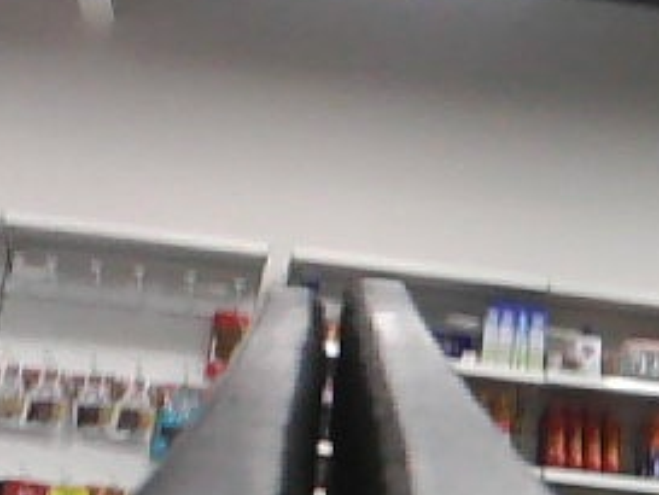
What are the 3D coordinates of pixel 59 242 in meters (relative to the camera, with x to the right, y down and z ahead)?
(-0.958, -0.020, 4.288)

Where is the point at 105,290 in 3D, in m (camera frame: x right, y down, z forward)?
(-0.806, 0.151, 4.370)

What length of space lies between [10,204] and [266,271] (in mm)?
994

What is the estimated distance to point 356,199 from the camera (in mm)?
4543

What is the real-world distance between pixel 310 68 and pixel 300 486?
4636 millimetres

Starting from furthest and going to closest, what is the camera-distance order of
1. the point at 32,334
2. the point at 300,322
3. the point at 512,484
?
the point at 32,334
the point at 300,322
the point at 512,484

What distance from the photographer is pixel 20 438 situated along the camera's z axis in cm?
424.6

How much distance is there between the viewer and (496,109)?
4693 millimetres

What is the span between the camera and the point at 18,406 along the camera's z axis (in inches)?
167.79

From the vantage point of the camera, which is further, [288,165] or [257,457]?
[288,165]

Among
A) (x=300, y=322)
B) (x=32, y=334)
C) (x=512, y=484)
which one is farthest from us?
(x=32, y=334)

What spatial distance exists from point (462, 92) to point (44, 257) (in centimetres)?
171.3

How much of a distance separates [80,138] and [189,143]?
1.340ft

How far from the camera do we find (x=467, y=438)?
0.09 meters

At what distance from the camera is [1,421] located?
424.9cm

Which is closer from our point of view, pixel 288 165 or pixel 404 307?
pixel 404 307

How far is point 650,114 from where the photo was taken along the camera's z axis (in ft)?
15.61

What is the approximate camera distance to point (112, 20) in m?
4.64

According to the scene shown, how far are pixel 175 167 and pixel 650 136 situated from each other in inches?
74.10

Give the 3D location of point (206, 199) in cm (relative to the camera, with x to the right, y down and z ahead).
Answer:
(-46.2, -18.1, 449.6)

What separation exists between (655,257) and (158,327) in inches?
74.20

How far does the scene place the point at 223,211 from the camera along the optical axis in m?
4.49
